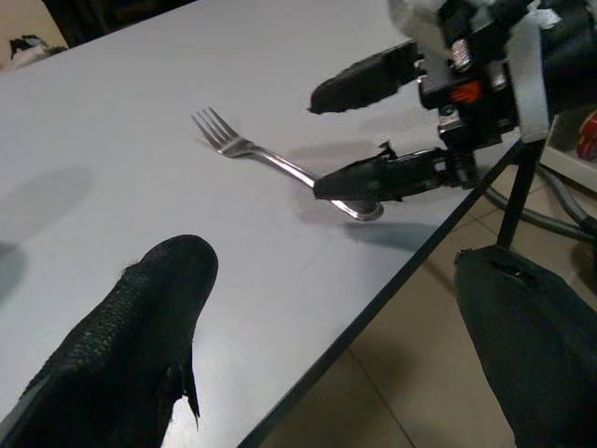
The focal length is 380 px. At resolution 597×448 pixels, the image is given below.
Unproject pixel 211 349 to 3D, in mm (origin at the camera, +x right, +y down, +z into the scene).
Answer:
(-45, 61, 188)

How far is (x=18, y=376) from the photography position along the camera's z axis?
18.8 cm

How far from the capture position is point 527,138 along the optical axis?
0.162m

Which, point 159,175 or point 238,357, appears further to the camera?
point 159,175

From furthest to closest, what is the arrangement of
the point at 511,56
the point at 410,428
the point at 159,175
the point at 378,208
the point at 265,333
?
the point at 410,428
the point at 159,175
the point at 378,208
the point at 265,333
the point at 511,56

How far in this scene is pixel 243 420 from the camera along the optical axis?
16.3 centimetres

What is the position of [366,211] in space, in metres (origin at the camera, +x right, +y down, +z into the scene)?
(0.041, -0.010, 0.238)

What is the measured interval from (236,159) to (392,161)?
14.3 cm

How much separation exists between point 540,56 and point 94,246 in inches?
10.53

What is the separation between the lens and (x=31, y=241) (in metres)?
0.265

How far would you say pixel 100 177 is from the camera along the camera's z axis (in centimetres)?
30.9

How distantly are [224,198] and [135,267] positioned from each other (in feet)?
0.624

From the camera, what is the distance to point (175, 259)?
0.083 meters

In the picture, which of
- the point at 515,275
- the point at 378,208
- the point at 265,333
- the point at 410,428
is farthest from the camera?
the point at 410,428

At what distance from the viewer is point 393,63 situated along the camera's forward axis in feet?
0.672

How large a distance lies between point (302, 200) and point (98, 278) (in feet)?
0.447

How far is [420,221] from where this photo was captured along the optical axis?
226 millimetres

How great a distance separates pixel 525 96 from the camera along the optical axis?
0.506 feet

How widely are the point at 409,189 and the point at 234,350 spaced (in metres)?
0.120

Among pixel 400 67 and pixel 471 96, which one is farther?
pixel 400 67

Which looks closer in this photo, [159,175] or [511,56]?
[511,56]

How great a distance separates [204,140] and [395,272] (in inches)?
7.98

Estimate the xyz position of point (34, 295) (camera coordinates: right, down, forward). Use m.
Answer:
(-0.161, 0.041, 0.227)
